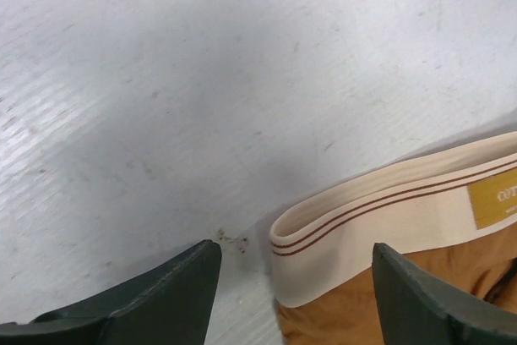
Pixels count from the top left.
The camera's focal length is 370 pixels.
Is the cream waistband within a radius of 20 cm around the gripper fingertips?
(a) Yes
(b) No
(a)

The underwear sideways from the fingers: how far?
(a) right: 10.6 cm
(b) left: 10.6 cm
(a)

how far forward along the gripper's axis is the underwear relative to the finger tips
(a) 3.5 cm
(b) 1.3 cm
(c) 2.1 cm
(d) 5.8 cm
(a)

